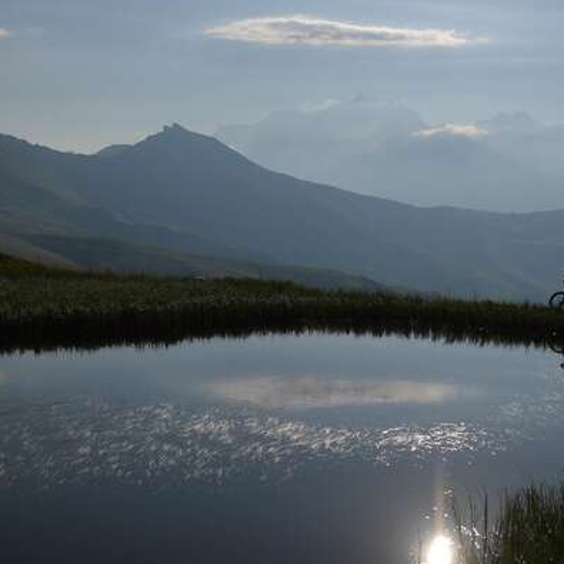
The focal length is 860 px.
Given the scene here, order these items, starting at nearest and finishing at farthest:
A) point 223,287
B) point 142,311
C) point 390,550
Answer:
point 390,550 → point 142,311 → point 223,287

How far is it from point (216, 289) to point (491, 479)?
36.7 meters

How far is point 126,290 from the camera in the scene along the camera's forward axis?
48.5 meters

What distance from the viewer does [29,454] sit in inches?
748

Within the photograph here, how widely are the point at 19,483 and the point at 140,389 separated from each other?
30.6 ft

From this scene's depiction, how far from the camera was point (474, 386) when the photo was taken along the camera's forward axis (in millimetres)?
27749

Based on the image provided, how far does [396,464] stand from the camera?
18.7 m

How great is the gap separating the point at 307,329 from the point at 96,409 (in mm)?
21268

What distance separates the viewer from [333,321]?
45.4m

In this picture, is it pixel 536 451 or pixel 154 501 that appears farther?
pixel 536 451

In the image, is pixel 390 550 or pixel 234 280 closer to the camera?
pixel 390 550

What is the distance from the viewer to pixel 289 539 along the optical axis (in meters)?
14.3

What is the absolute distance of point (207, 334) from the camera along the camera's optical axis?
132ft

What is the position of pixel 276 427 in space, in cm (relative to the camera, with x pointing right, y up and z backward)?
(-13, -368, -2183)

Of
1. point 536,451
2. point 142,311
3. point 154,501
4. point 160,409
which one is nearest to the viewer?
point 154,501

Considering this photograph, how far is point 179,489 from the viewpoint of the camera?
16953 mm

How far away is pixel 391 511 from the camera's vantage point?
1561 cm

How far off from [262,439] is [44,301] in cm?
2359

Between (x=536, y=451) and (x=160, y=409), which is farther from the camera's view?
(x=160, y=409)

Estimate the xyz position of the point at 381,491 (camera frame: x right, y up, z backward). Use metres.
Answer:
(1.96, -4.10, -16.80)

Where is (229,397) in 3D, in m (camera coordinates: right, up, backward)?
(-1.53, -3.39, -25.43)

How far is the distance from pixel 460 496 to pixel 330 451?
4.01 metres

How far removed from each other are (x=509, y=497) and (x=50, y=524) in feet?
26.7
